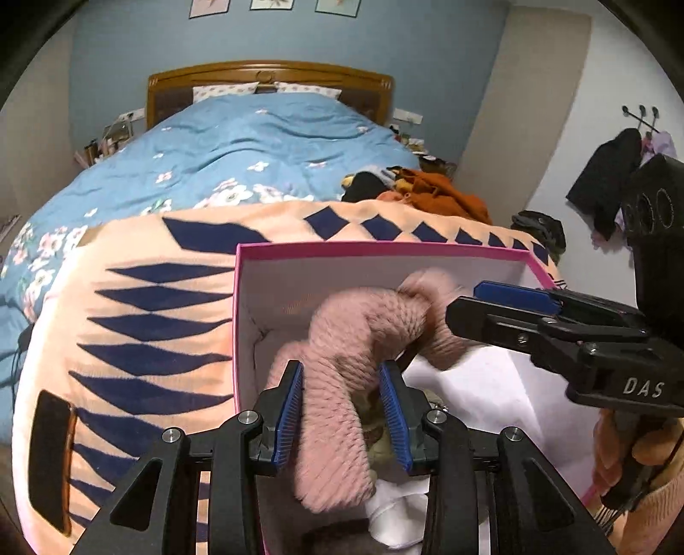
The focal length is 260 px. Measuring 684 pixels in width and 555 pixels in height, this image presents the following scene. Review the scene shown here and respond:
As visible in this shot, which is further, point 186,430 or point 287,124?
point 287,124

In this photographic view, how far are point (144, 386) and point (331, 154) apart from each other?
103.3 centimetres

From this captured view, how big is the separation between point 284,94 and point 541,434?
1813 millimetres

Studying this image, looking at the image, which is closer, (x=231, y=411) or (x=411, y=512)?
(x=411, y=512)

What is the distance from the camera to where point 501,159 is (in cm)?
152.0

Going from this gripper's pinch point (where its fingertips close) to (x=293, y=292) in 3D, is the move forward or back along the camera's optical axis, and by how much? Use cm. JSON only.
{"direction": "forward", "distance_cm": 7.1}

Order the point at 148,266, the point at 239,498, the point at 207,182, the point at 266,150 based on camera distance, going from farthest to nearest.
the point at 266,150
the point at 207,182
the point at 148,266
the point at 239,498

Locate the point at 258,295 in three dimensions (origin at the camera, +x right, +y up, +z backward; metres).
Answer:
(-0.064, 0.004, -0.192)

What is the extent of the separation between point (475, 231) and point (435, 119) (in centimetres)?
190.2

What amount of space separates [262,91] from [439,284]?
72.23 inches

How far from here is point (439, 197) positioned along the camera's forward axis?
59.6 centimetres

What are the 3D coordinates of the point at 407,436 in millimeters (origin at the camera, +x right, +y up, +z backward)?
(19, -41, -71)

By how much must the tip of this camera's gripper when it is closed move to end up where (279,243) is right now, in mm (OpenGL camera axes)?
(-42, 72, -35)

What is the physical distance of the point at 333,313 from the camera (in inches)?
4.63

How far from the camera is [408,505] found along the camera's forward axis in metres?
0.128

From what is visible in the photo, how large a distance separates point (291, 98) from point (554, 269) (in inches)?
60.86

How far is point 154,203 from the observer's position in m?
0.526

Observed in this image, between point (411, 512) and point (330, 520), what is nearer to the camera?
point (411, 512)

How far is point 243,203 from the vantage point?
476 mm

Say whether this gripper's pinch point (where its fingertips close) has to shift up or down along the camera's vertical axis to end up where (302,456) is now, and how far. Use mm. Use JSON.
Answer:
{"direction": "down", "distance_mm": 21}

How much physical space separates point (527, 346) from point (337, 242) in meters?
0.133

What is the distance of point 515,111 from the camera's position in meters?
1.238

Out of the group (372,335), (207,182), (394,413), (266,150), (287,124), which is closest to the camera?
(394,413)

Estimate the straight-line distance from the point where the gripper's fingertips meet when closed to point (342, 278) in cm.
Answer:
8.8

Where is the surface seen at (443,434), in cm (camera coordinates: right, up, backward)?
(3.0, -4.0, -6.7)

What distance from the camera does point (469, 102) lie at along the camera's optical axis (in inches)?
60.59

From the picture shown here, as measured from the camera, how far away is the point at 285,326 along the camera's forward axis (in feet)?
0.771
